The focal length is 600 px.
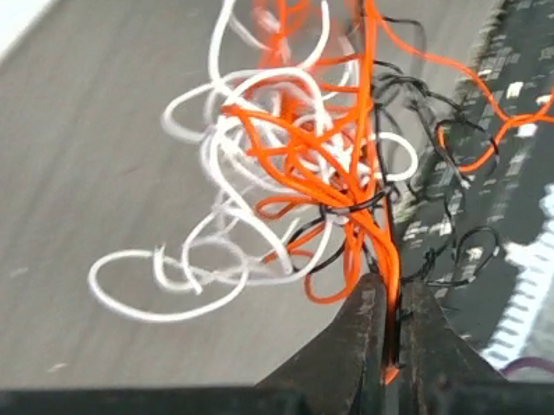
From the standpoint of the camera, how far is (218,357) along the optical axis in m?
0.45

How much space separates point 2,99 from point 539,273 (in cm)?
40.9

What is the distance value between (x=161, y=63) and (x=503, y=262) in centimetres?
29.6

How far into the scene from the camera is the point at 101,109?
1.452 feet

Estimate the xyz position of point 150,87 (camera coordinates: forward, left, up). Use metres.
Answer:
(0.444, 0.085, 0.083)

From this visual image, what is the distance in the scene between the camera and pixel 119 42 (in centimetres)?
44.2

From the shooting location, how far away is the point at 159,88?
444mm

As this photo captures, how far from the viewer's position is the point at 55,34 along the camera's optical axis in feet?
1.44

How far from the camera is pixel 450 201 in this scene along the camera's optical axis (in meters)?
0.46

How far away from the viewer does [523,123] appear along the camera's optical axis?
46.0 centimetres

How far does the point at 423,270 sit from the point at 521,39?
20.3cm

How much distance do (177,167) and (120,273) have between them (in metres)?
0.08

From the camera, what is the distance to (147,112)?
444mm

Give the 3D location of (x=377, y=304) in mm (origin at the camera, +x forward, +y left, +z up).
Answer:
(119, -20, -19)

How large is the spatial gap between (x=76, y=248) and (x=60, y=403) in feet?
1.39

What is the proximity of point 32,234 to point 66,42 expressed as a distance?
0.13 meters

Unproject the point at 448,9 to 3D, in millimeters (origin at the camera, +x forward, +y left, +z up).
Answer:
(455, -133, 155)

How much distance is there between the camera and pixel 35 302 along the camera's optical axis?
0.44 meters
